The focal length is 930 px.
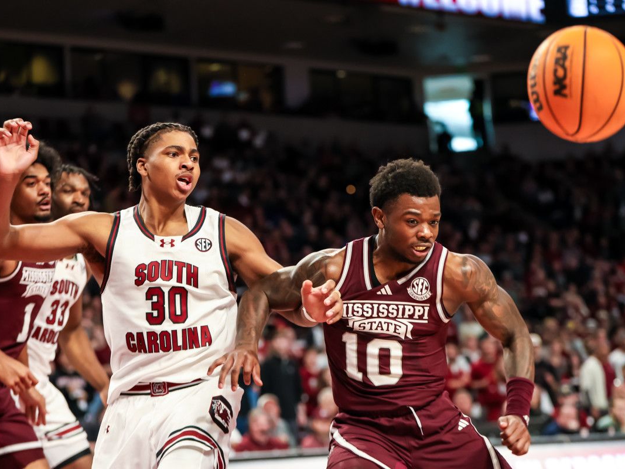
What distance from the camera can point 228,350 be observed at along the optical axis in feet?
13.4

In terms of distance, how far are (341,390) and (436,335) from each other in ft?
1.60

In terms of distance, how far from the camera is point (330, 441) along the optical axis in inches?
163

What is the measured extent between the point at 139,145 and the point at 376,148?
16.6m

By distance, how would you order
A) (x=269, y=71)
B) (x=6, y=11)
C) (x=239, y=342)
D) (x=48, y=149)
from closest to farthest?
(x=239, y=342)
(x=48, y=149)
(x=6, y=11)
(x=269, y=71)

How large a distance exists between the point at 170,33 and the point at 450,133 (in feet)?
24.4

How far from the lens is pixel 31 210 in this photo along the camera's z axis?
4.75 m

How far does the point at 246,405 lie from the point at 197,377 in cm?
557

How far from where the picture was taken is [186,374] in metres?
3.93

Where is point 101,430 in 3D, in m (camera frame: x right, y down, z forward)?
(-0.92, 0.85, 4.02)

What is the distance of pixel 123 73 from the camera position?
18170 millimetres

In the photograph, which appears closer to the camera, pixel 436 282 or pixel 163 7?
pixel 436 282

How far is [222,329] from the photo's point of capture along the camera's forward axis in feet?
13.3

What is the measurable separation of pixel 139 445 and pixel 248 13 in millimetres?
13780

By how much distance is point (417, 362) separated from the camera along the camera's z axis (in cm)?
406

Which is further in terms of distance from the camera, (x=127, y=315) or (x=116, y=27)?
(x=116, y=27)

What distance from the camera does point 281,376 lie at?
9647mm

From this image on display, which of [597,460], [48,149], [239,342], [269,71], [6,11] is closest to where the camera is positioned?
[239,342]

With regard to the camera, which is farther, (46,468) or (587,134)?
(587,134)

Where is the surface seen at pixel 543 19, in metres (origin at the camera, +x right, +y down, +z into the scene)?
(3.61, -3.35, 14.53)

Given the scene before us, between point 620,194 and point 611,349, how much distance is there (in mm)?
6585

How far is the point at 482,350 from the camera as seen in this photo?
10.9 meters

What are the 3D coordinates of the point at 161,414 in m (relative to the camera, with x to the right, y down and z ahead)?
(-0.62, 0.74, 3.83)
